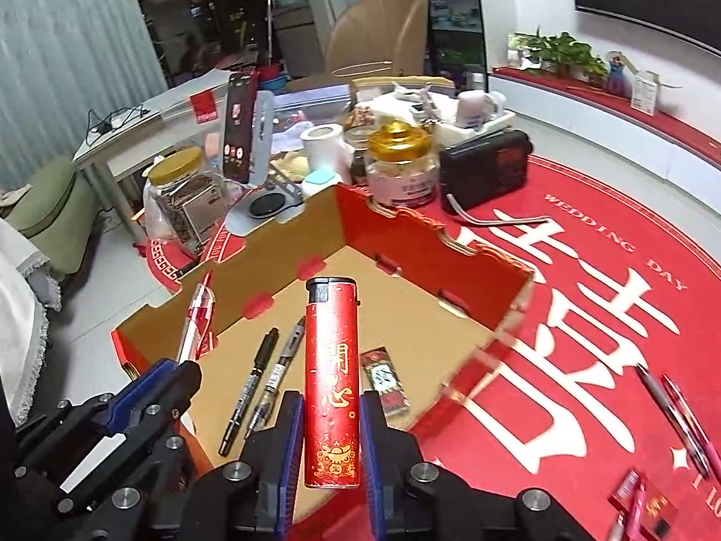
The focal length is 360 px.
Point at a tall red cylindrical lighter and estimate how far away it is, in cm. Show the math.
Position in the image: (333, 376)
Edges: (304, 383), (358, 383)
Span in the image = 358 - 304 = 54 px
True span ~ 1.9 cm
Depth = focal length * true span / span in the image = 360 * 1.9 / 54 = 12.7 cm
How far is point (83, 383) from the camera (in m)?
1.000
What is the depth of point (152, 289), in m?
1.260
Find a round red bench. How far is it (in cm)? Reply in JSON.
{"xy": [623, 331], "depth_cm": 28.8}
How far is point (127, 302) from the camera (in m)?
1.244
